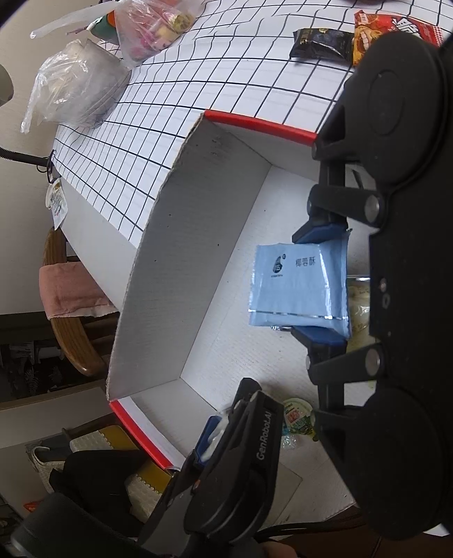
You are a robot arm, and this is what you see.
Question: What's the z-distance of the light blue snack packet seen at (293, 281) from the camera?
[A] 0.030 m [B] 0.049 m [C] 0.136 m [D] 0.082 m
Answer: C

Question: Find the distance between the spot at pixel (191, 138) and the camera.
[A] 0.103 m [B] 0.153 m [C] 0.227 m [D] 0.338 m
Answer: B

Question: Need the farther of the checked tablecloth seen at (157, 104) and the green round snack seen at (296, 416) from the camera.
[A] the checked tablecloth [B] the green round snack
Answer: A

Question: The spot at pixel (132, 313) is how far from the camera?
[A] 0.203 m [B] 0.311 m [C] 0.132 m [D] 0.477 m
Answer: A

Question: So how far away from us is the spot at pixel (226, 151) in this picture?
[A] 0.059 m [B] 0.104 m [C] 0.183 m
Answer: C

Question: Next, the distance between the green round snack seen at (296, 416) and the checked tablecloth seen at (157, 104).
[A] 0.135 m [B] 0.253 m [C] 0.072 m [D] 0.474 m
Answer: D

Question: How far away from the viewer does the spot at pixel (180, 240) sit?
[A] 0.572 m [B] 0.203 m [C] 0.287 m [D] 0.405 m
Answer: B

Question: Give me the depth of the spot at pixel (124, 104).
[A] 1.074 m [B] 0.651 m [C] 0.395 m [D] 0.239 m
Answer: C

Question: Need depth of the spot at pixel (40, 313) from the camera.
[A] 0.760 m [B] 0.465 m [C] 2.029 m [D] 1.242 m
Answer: C

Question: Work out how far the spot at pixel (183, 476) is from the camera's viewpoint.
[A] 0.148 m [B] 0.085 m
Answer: A

